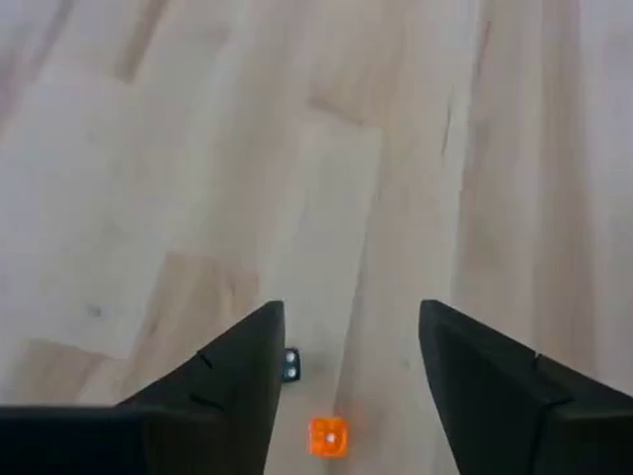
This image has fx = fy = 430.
Tell me how far it is between pixel (x=371, y=206) and pixel (x=143, y=108).
A. 12.3 centimetres
B. 32.9 centimetres
C. 53.7 centimetres
D. 20.1 centimetres
Answer: A
Estimate how far from the lens pixel (x=301, y=292) is.
A. 4.4 centimetres
B. 19.5 centimetres
C. 9.2 centimetres
Answer: B
What is the distance between the camera and pixel (x=371, y=206)?
A. 211.8 centimetres
B. 45.9 centimetres
C. 21.4 centimetres
D. 98.7 centimetres
Answer: C
